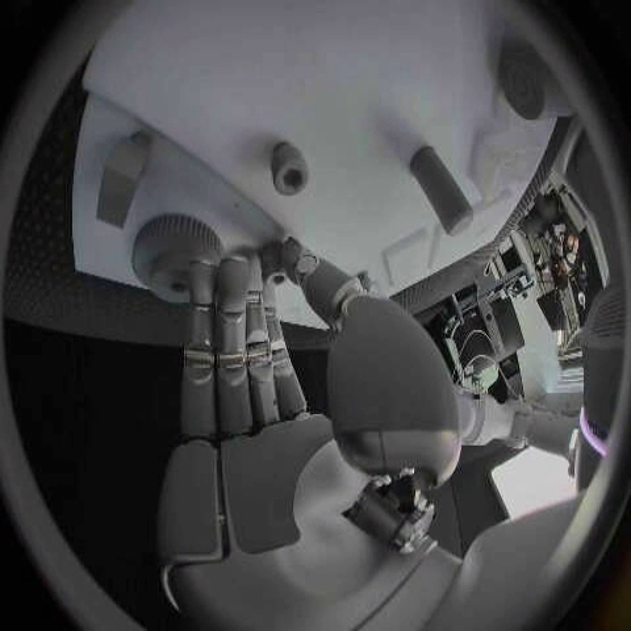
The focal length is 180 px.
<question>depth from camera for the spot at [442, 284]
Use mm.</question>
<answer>388 mm</answer>
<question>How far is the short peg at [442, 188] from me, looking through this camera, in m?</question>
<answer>0.059 m</answer>
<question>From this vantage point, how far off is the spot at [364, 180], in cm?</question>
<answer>7.9 cm</answer>
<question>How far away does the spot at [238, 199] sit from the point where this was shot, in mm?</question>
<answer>81 mm</answer>
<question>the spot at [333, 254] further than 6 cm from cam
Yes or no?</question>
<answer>Yes</answer>
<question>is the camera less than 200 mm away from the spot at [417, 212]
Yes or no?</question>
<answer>Yes</answer>
